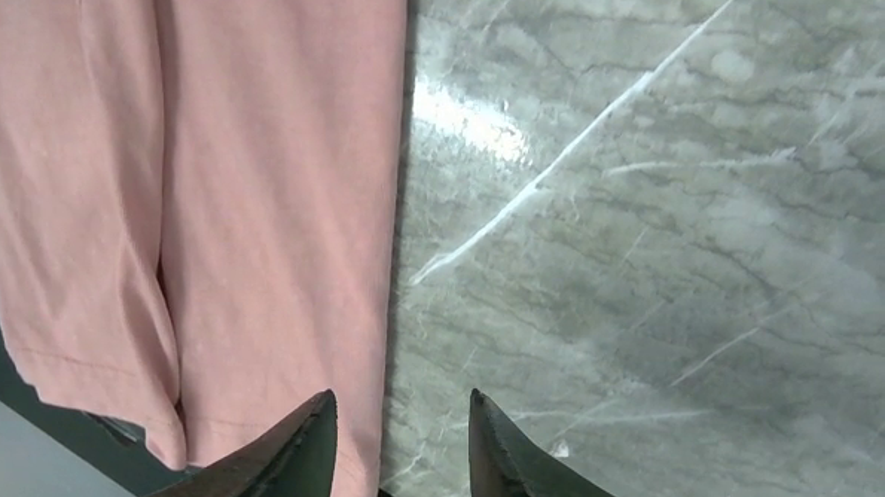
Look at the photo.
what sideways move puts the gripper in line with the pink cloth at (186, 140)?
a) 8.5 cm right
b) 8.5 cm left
b
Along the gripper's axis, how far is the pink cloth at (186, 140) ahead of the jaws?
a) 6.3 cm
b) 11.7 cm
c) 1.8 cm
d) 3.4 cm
b
